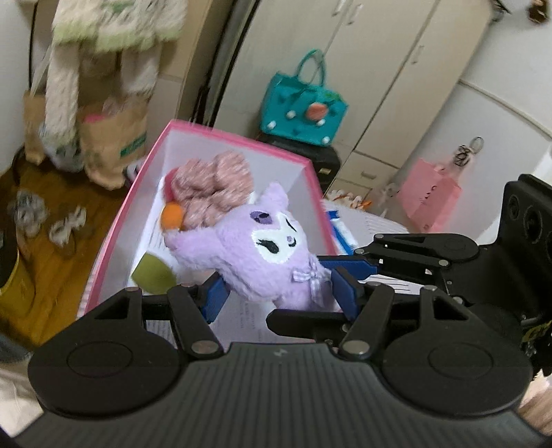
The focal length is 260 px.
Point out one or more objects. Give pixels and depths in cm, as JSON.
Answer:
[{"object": "orange ball", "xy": [171, 216], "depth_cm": 29.4}, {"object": "teal bag", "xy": [303, 110], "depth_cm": 88.6}, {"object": "open pink box", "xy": [220, 134], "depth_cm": 32.6}, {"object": "purple plush toy", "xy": [262, 255], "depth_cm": 13.7}]

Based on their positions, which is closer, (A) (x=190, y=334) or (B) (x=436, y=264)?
(A) (x=190, y=334)

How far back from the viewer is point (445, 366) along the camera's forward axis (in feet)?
0.14

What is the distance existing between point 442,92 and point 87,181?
1879 mm

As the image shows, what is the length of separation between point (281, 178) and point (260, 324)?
208mm

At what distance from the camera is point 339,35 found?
833mm

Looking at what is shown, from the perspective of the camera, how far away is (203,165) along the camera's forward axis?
0.961 ft

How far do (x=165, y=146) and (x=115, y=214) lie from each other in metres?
0.93

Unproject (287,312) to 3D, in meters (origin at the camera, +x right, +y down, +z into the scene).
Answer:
(0.005, 0.055, 0.134)

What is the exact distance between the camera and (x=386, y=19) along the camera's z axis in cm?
77.6

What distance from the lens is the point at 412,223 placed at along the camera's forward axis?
114.8cm

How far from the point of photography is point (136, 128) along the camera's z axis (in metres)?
0.91

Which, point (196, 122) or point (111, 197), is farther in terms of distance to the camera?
point (196, 122)

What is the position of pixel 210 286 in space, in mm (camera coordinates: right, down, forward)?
(-33, 36, 117)

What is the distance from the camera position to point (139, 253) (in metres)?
0.27

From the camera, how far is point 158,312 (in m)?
0.09

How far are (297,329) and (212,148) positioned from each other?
271mm

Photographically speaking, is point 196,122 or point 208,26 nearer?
point 208,26
